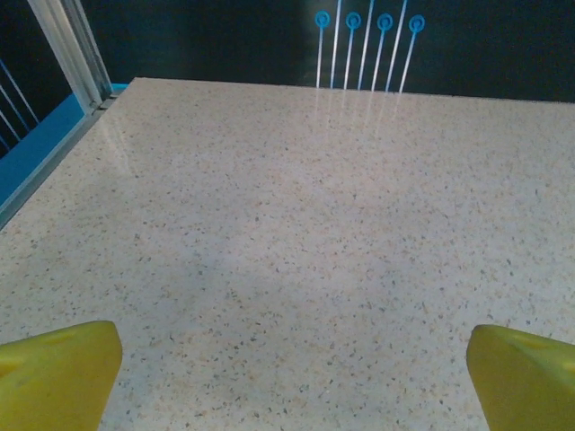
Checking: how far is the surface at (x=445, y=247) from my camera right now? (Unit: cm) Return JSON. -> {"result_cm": 29}
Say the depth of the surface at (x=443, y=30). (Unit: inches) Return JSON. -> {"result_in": 16}
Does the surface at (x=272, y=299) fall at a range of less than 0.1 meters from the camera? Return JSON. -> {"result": false}
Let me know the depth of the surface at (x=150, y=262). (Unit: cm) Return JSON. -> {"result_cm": 28}
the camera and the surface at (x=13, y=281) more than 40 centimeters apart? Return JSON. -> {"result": false}
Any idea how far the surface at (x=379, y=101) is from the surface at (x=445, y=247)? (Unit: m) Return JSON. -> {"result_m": 0.24}
